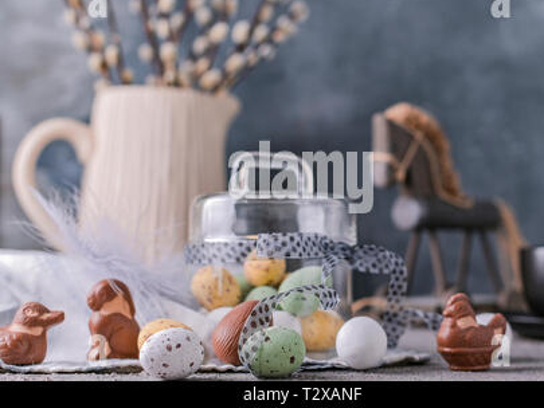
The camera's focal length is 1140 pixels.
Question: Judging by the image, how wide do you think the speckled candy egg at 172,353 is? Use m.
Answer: Approximately 0.024 m

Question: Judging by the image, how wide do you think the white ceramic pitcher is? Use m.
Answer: Approximately 0.166 m

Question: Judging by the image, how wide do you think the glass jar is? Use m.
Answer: Approximately 0.096 m

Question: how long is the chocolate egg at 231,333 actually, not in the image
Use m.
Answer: Approximately 0.033 m

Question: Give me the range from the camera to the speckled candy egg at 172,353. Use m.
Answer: Approximately 0.538 m

